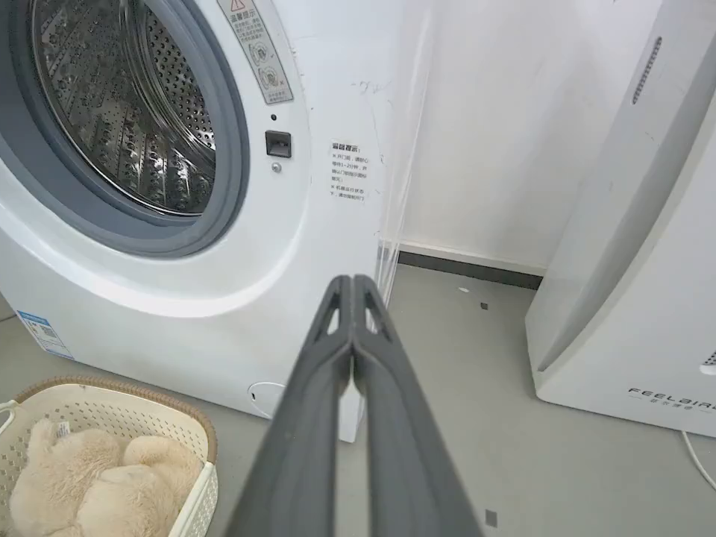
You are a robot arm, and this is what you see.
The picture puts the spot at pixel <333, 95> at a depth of 26.5 cm.
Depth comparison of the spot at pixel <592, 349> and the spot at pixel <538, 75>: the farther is the spot at pixel <538, 75>.
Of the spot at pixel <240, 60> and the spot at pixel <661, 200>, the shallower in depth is the spot at pixel <240, 60>.
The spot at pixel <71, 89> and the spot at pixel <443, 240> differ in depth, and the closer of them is the spot at pixel <71, 89>.
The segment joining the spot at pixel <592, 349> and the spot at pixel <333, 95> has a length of 53.7 cm.
